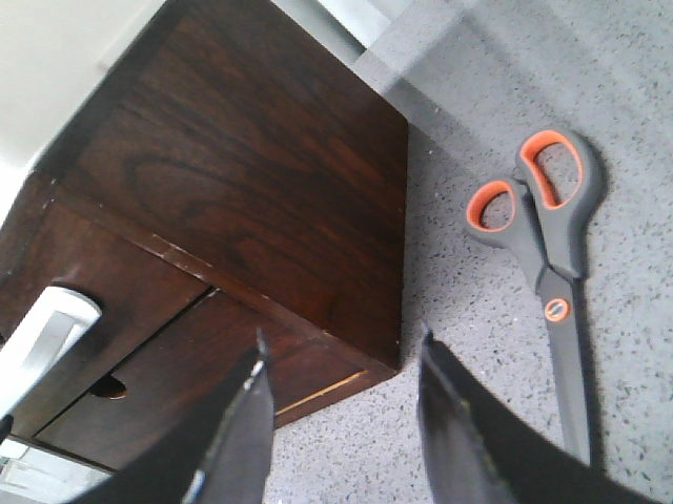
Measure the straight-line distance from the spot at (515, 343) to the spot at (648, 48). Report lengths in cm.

18.4 cm or so.

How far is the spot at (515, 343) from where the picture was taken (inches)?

The camera is 9.8 in from the spot at (515, 343).

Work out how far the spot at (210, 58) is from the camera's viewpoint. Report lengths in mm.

Around 310 mm.

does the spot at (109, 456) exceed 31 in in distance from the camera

no

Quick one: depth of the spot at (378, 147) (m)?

Roughly 0.411 m.

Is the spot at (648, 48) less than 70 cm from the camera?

yes

